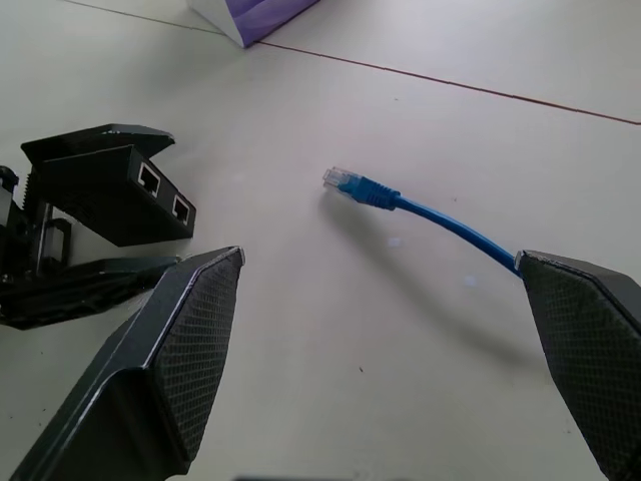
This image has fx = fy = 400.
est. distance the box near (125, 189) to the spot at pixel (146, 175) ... 12mm.
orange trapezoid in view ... Nope.
